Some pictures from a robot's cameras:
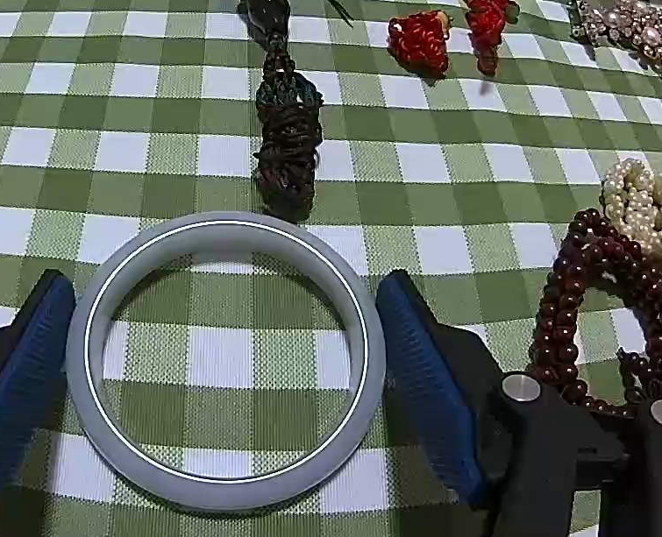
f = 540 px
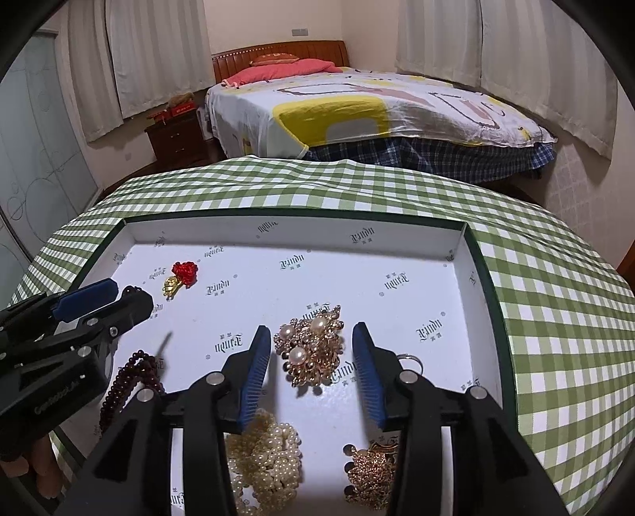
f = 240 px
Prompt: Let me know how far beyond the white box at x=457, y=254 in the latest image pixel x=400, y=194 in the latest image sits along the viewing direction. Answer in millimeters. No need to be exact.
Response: 113 millimetres.

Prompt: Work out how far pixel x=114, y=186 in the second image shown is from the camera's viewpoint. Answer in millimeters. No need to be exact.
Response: 1752 millimetres.

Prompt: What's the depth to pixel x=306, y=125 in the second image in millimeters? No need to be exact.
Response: 348 millimetres.

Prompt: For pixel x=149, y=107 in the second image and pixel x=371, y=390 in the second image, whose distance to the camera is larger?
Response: Pixel x=149, y=107 in the second image.

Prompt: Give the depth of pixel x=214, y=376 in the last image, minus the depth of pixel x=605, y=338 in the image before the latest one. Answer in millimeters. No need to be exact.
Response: -61 millimetres.

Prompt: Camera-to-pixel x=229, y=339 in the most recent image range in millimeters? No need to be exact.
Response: 143 millimetres.

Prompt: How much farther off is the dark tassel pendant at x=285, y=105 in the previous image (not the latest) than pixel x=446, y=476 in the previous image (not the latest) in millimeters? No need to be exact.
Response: 67 millimetres.

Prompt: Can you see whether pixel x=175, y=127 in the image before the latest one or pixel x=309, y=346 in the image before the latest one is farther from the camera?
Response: Pixel x=175, y=127 in the image before the latest one.

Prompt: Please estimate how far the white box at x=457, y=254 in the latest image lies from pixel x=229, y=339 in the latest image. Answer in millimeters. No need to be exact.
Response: 171 millimetres.

